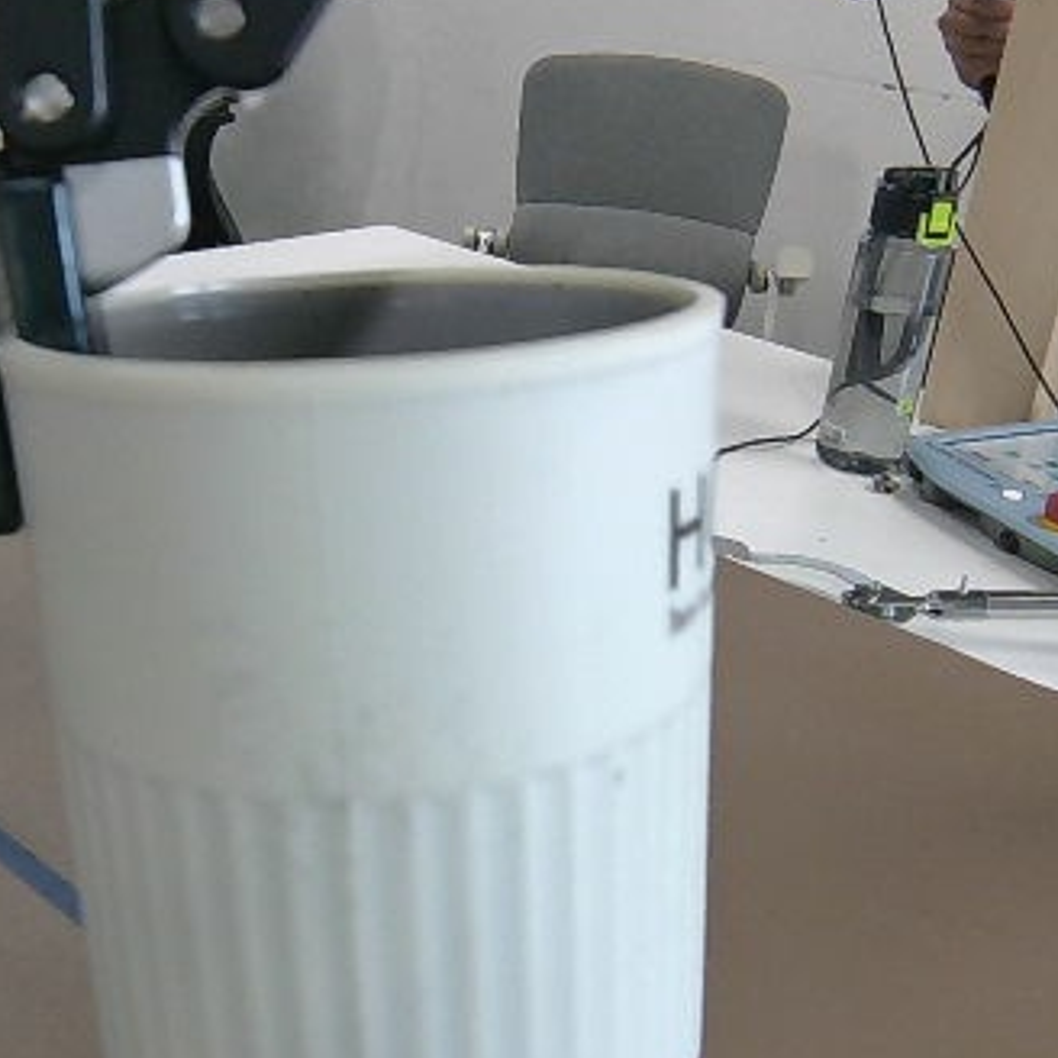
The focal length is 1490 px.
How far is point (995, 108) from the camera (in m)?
1.20
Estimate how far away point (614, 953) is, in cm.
18.0
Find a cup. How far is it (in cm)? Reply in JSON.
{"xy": [372, 556], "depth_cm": 15.5}
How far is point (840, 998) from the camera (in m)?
0.47
